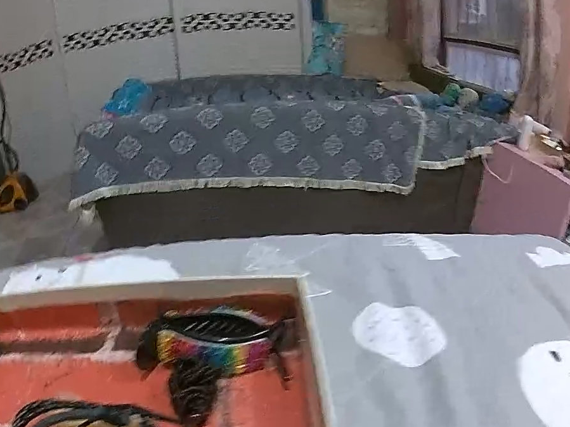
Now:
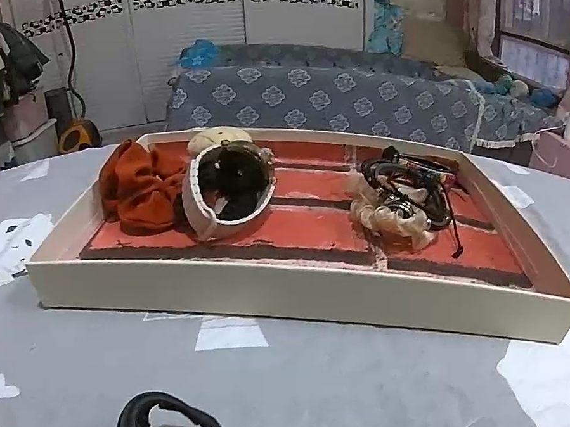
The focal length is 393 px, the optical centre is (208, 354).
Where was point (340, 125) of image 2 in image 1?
[261, 165]
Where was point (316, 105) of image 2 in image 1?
[232, 146]
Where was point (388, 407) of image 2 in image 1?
out of view
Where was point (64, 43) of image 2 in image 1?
out of view
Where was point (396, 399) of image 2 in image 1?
out of view
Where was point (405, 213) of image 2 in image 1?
out of view
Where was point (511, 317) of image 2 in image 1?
out of view
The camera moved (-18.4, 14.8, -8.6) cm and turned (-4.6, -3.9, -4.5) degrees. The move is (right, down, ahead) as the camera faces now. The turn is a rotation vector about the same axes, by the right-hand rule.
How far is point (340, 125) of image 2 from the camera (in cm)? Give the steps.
Match in image 1: (261, 165)
Lens distortion: too large to triangulate
Depth by eye ≈ 126.5 cm
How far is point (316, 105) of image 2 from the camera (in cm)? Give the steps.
Match in image 1: (232, 146)
Lens distortion: too large to triangulate
Depth by eye ≈ 121.6 cm
